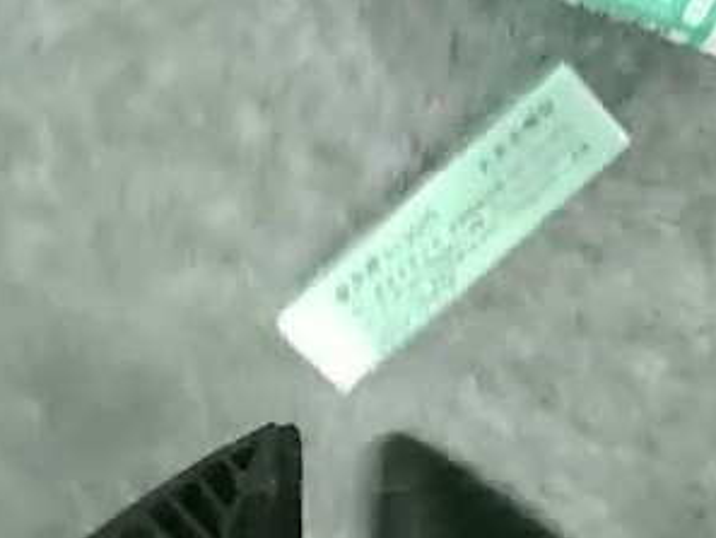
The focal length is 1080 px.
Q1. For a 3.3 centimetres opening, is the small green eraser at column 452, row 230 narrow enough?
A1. yes

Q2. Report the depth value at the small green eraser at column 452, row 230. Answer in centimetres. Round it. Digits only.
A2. 17

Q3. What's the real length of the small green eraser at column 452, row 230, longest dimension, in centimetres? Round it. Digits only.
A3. 6

